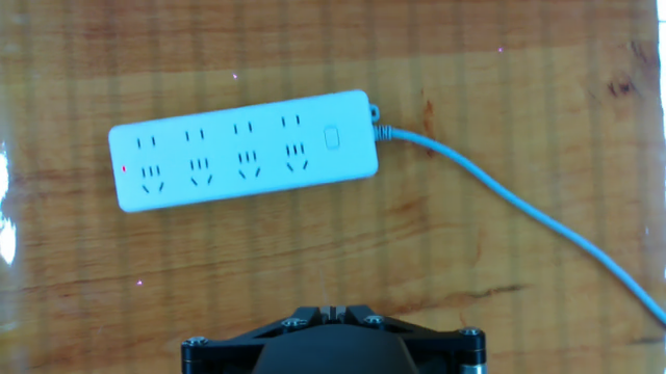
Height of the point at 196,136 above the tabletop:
1 inch
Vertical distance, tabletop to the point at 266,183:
1 inch
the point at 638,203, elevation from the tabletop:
0 inches
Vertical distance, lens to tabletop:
17 inches
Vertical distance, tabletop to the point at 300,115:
1 inch
